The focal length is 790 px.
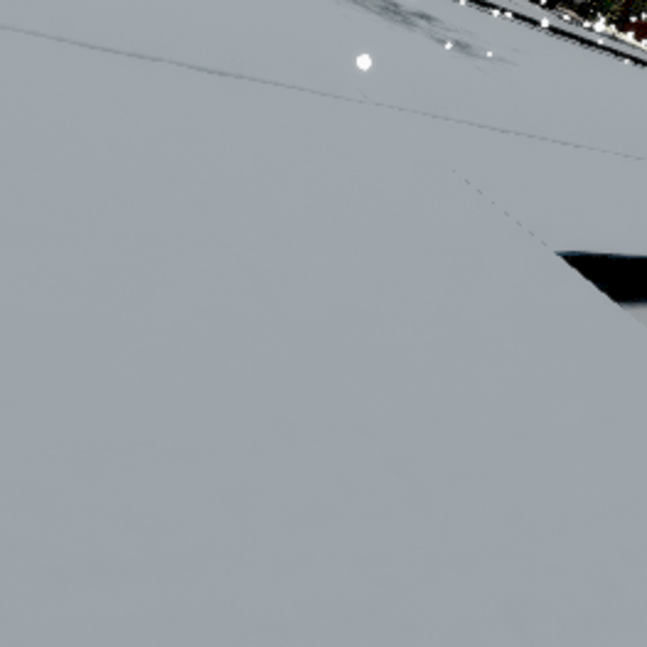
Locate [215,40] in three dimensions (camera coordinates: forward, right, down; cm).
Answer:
(794, -103, -284)

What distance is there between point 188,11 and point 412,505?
725 cm

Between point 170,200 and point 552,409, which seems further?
point 170,200

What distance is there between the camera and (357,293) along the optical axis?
387 cm

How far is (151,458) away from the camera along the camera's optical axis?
8.52 feet

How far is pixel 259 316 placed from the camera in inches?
136

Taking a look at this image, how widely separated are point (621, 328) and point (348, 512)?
2609 millimetres

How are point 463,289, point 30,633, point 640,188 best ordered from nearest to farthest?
point 30,633
point 463,289
point 640,188

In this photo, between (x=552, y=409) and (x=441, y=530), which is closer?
(x=441, y=530)

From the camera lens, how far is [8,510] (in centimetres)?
231

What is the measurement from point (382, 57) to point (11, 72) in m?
6.35

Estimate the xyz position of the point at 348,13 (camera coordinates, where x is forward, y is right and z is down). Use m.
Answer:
(12.17, 0.40, -4.93)

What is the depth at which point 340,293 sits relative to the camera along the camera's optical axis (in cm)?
380

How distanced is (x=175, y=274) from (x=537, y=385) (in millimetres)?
1687

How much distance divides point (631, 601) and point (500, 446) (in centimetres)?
76

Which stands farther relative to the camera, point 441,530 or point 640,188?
point 640,188

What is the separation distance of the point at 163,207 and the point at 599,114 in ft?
36.1

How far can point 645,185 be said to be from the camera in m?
8.20

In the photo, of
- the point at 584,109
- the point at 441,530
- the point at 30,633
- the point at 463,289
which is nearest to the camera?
the point at 30,633

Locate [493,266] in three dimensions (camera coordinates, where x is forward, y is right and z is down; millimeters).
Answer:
(4689, 1040, -351)

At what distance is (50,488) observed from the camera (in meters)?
2.41

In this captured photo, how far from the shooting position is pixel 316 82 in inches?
267

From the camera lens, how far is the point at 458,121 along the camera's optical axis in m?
7.55
